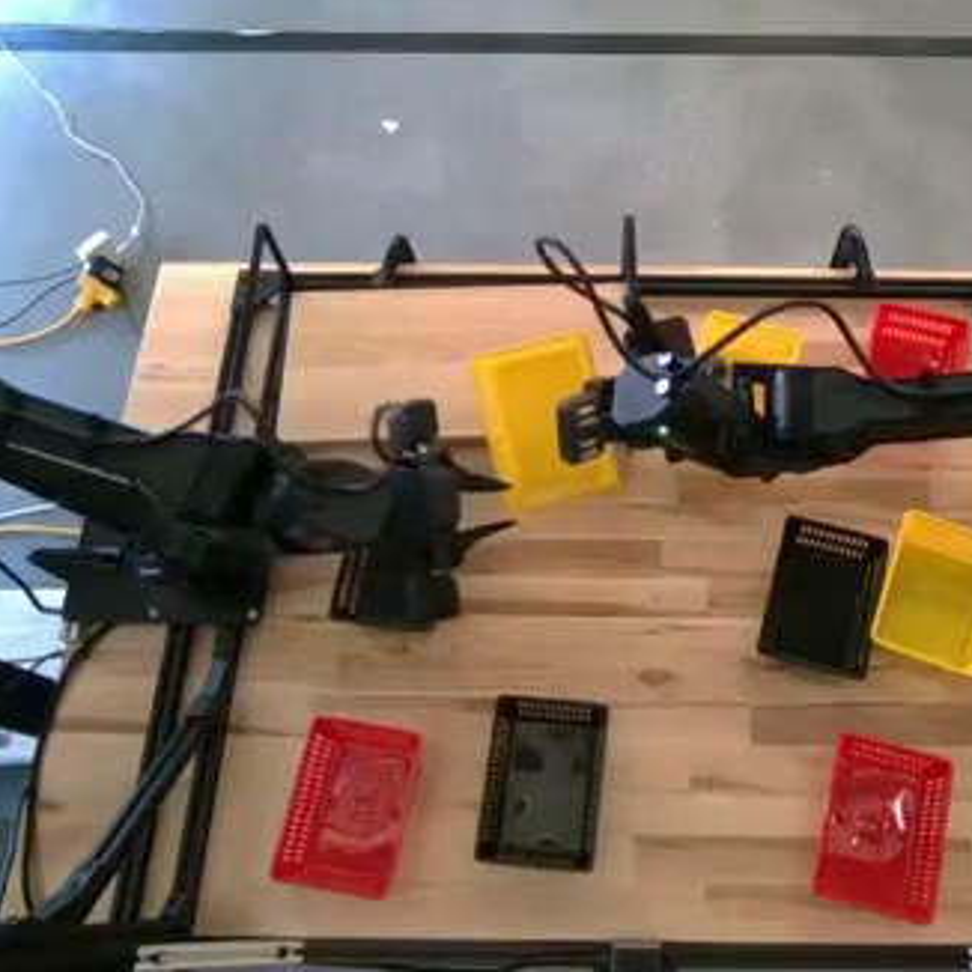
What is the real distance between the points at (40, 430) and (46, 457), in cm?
2.0
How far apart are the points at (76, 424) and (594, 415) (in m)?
0.391
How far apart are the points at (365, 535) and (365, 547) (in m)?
0.018
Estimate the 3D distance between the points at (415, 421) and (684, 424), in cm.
24.2
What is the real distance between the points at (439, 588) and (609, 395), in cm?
21.9
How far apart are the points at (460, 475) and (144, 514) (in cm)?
30.8
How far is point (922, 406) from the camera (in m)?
0.686
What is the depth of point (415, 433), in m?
0.800
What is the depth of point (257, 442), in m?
0.730
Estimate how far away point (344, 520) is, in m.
0.676
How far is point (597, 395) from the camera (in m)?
0.794
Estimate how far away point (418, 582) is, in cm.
78.7
